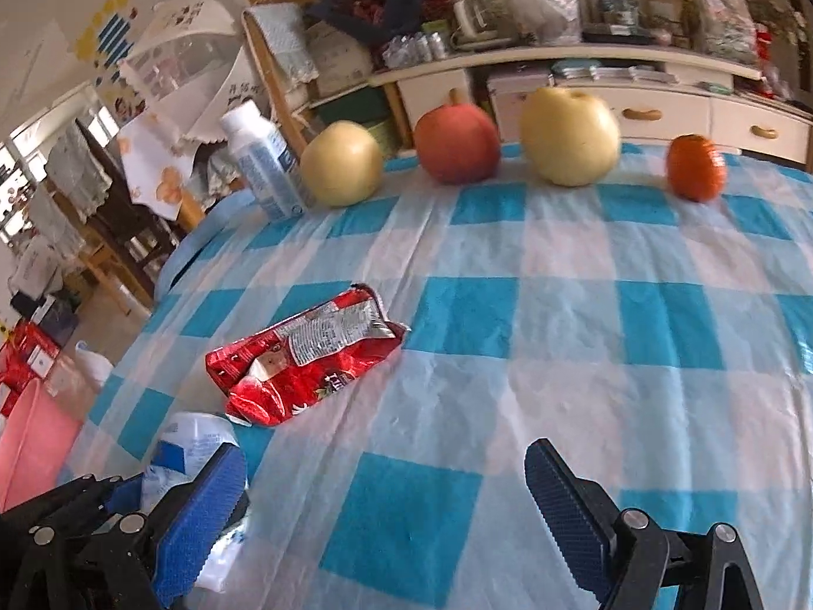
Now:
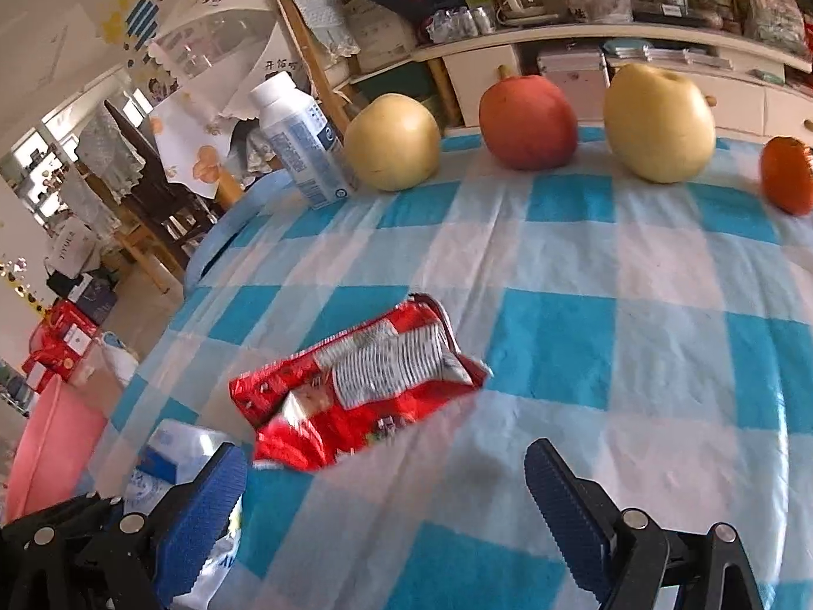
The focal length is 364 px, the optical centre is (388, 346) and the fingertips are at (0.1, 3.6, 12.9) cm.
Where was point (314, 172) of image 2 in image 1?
[273, 191]
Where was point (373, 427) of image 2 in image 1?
[322, 383]
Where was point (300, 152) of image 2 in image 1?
[262, 173]
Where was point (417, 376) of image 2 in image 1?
[354, 336]
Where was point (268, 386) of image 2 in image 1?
[237, 356]
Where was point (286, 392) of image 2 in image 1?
[251, 359]
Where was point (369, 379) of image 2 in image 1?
[316, 341]
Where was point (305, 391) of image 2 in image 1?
[267, 357]
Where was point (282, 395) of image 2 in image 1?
[249, 362]
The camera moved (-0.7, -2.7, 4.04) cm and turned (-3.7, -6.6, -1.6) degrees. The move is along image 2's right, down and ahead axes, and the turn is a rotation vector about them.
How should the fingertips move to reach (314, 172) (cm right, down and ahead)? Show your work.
Same point in image 1: (273, 191)
Lens distortion: too large to triangulate
Depth ≈ 29.7 cm
Right of the camera ≈ -6.7 cm
Down from the camera ≈ -15.6 cm
From the fingertips = (right, down, depth) − fingertips = (-6.7, -15.6, 29.7) − (0.1, 3.6, 12.9) = (-6.8, -19.2, 16.8) cm
Is that point where the fingertips would close? no
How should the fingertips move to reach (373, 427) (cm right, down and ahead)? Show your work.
Same point in image 1: (322, 383)
Lens distortion: small
With the camera's turn undone = (322, 383) rotated by (3.7, 6.6, 1.6) degrees = (364, 358)
Disparity in y = 358 − 427 = -69 px
Pixels from centre = 358 − 346 = 12 px
Depth = (focal length × move down − pixels from centre × move ahead) ÷ disparity = (364 × (-2.7) − 12 × 4.04) ÷ (-69) = (-982.8 − 48.48) ÷ (-69) = -1031.28 ÷ (-69) = 14.9 cm
Right of the camera = (x − centre x) × depth ÷ focal length = (373 − 388) × 14.9 ÷ 364 = -0.6 cm
Down from the camera = (y − centre y) × depth ÷ focal length = (427 − 346) × 14.9 ÷ 364 = 3.3 cm
From the fingertips = (right, down, depth) − fingertips = (-0.6, 3.3, 14.9) − (0.1, 3.6, 12.9) = (-0.7, -0.3, 2.0) cm
Is that point where the fingertips would close? no
